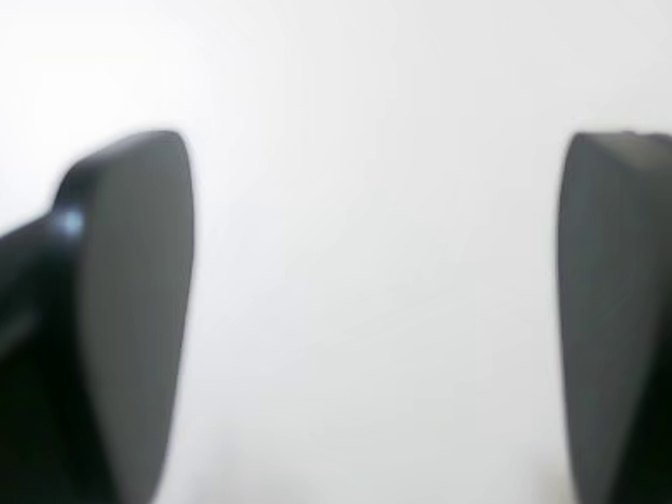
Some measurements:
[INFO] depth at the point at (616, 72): 7.8 in.
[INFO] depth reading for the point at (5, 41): 7.4 in.
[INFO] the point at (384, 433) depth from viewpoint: 6.6 in.
